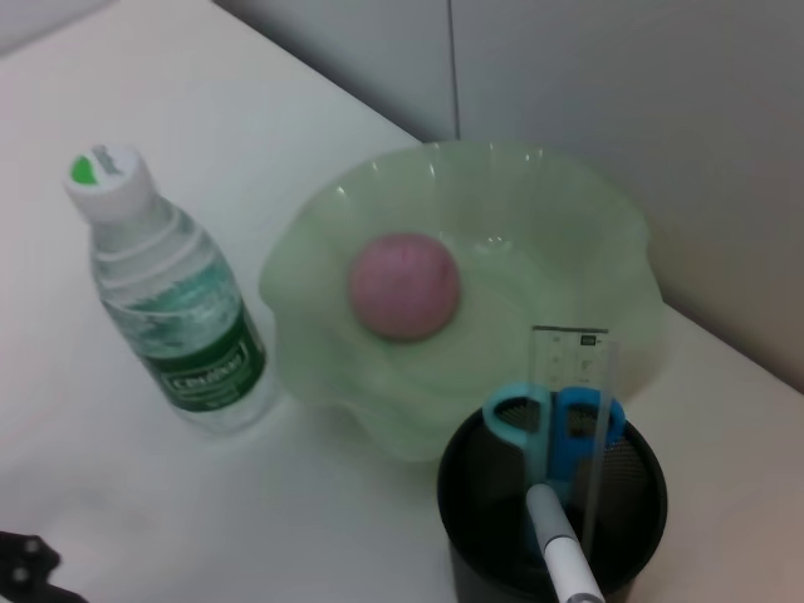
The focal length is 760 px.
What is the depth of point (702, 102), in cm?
35.0
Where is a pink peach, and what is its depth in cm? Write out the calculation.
Location: (405, 287)
Edges: (348, 287), (460, 287)
Size in pixels = 460 − 348 = 112 px
Real size ≈ 6.4 cm
Depth = focal length × real size / size in pixels = 760 × 6.4 / 112 = 43.4 cm
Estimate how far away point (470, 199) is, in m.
0.470
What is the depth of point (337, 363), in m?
0.411
